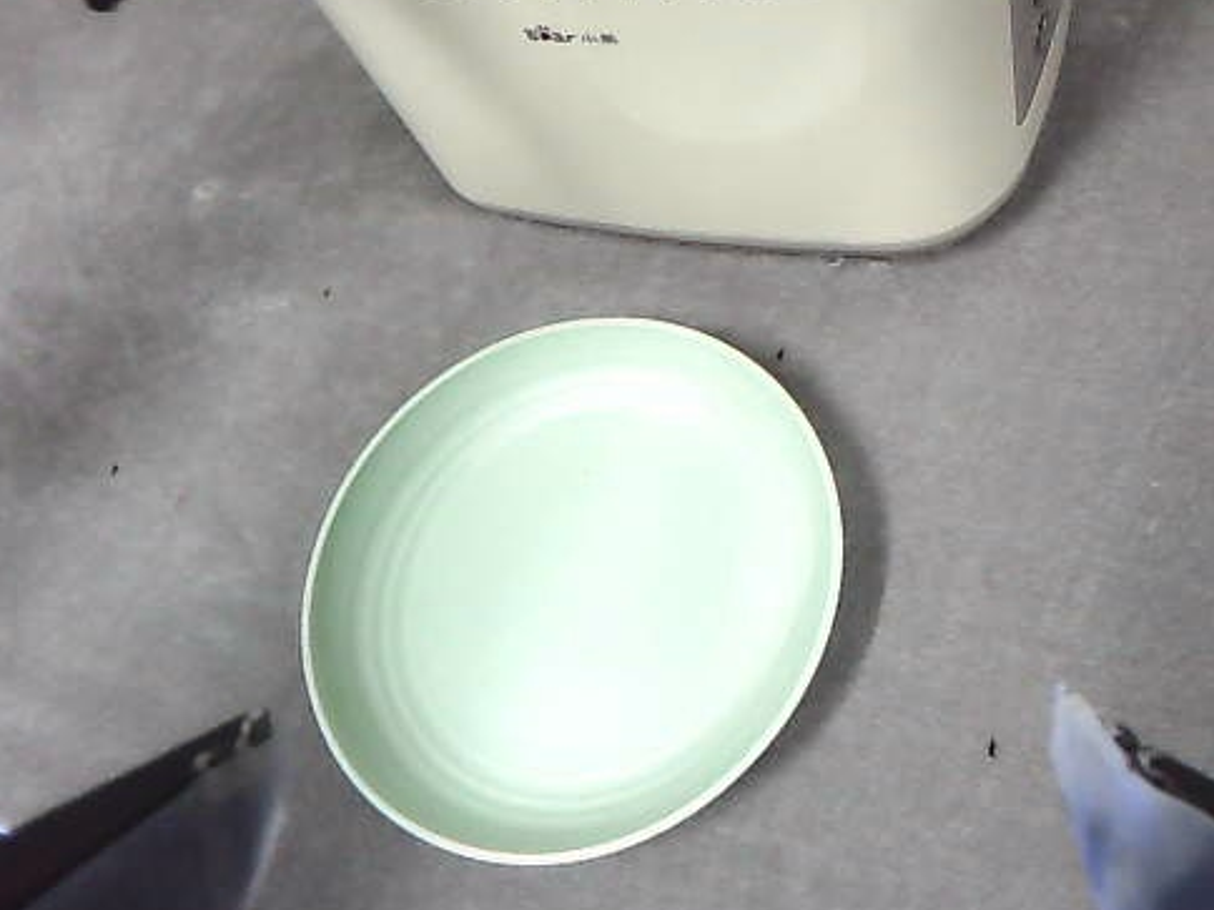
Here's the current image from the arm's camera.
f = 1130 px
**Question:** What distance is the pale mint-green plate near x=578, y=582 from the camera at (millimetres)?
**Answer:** 411 millimetres

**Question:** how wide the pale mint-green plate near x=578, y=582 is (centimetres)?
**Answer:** 19.8 centimetres

